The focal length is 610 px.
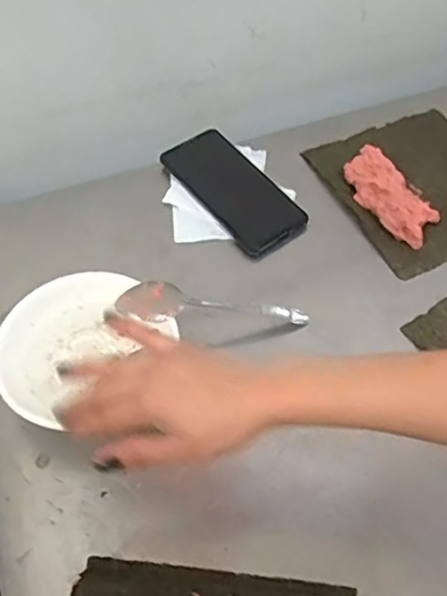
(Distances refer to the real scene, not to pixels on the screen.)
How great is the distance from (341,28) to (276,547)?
1.775 feet

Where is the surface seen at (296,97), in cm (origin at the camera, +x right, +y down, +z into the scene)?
(8.7, -23.9, 73.7)

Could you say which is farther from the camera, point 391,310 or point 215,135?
point 215,135

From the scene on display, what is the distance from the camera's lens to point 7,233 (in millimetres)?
627

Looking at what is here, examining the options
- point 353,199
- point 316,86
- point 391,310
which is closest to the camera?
point 391,310

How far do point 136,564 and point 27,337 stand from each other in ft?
0.672

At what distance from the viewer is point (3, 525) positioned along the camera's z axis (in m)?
0.461

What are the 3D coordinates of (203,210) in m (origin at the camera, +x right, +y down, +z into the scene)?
(-0.020, -0.090, 0.641)

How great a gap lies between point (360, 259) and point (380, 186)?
77 millimetres

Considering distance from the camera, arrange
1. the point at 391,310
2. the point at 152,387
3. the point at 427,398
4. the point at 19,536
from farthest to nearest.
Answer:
1. the point at 391,310
2. the point at 19,536
3. the point at 152,387
4. the point at 427,398

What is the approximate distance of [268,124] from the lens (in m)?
0.751

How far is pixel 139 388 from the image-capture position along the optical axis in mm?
398

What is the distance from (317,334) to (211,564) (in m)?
0.222

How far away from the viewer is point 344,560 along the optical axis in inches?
17.76

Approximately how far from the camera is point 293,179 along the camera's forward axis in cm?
66.6

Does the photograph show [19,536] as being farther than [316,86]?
No

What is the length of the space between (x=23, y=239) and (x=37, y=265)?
0.118 feet

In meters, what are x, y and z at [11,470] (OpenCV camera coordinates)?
(-0.167, 0.136, 0.486)

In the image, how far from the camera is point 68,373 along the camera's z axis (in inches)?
17.21

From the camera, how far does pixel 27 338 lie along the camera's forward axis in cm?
52.1

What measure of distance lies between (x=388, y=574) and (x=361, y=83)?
1.844 ft

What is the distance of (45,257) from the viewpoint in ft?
2.017

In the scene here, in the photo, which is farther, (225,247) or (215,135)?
(215,135)
